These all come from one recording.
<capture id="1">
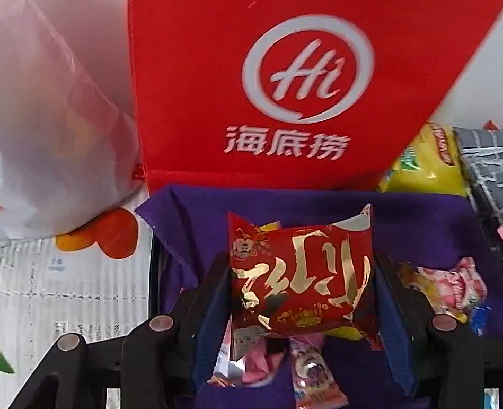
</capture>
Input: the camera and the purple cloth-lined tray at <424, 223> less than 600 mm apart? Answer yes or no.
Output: Yes.
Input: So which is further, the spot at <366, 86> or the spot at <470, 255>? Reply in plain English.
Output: The spot at <470, 255> is deeper.
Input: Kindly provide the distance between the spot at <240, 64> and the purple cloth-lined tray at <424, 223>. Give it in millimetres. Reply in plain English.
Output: About 256 mm apart.
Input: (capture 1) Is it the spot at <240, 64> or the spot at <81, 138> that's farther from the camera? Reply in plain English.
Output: That would be the spot at <81, 138>.
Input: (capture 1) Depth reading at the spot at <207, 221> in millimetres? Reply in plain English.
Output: Somewhere near 283 mm.
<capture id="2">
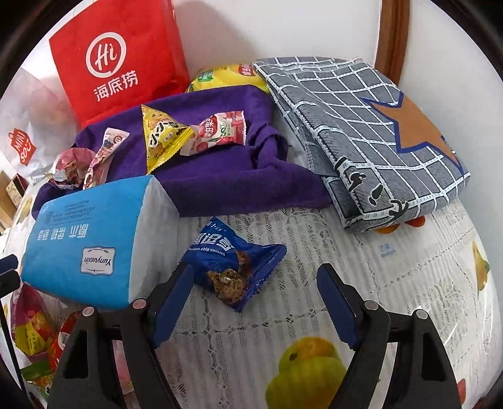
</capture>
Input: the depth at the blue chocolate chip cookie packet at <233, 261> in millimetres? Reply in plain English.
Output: 118 mm.
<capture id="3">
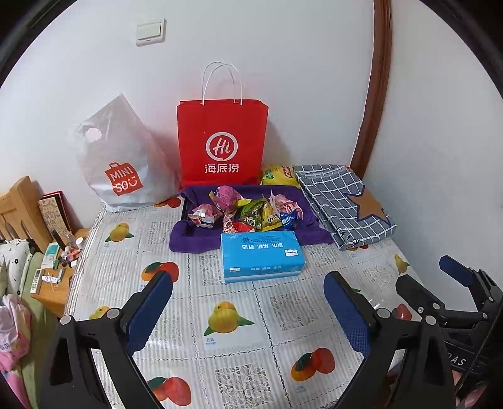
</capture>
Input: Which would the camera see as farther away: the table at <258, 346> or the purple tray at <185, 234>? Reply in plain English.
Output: Probably the purple tray.
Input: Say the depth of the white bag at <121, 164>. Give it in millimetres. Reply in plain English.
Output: Somewhere near 387 mm.
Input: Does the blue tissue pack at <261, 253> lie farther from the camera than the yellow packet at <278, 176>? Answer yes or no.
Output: No.
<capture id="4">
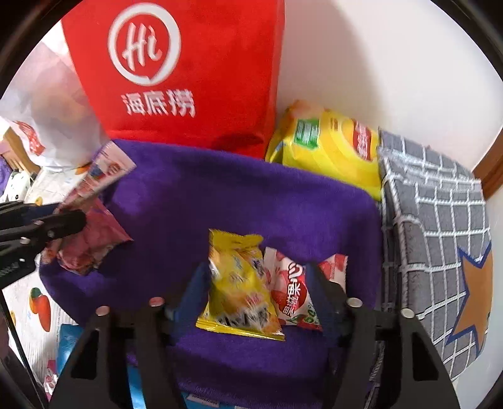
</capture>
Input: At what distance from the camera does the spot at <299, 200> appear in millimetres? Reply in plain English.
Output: Depth: 186 mm.
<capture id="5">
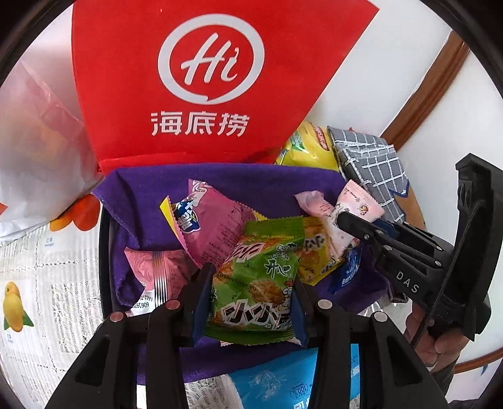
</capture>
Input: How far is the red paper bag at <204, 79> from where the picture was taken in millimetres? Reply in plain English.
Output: The red paper bag at <204, 79> sits about 122 mm away.
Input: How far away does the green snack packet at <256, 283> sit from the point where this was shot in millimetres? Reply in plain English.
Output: Its depth is about 96 mm.
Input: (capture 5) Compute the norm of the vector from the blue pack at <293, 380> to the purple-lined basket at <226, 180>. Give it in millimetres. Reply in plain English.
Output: 218 mm or so.
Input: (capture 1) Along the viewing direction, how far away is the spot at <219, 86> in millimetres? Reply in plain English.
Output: About 196 mm from the camera.
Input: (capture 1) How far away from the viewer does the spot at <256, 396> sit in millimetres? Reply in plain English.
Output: Its depth is about 213 mm.
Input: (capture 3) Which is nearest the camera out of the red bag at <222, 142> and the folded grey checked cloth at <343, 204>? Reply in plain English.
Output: The red bag is closest.
